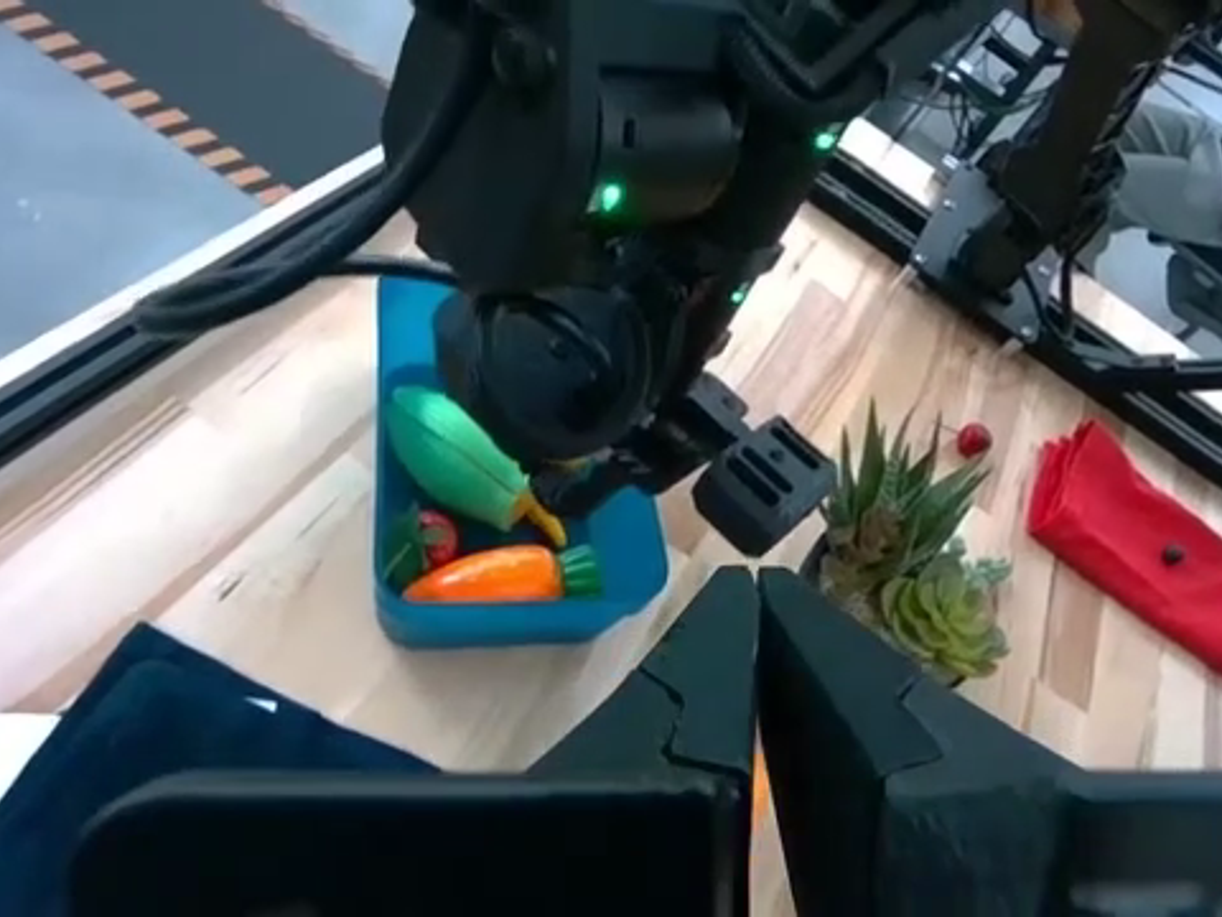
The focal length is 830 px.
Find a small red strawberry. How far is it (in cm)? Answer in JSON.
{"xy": [973, 441], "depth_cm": 60.2}
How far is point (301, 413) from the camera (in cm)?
41.9
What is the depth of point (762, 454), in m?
0.305
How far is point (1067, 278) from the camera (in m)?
0.687
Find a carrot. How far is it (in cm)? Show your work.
Location: (510, 574)
Edges: (417, 579), (595, 569)
Apparent span = sqrt((595 - 417)^2 + (579 - 569)^2) = 178 px
True span: about 8.1 cm
Depth = focal length * true span / apparent span = 830 * 8.1 / 178 = 37.8 cm
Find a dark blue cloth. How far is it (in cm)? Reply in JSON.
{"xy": [164, 717], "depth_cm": 31.7}
